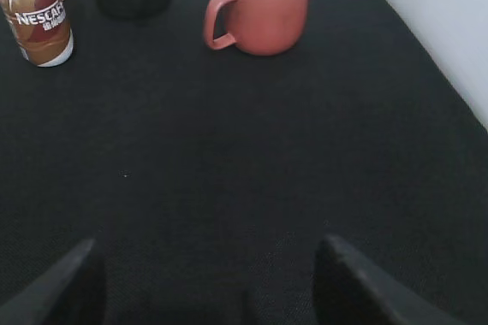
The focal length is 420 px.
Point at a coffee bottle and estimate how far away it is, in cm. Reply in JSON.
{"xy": [36, 26], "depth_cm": 36.0}
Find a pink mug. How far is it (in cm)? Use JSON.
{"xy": [260, 17], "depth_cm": 37.4}
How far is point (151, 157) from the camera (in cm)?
32.3
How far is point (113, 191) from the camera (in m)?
0.31
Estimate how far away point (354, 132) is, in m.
0.34
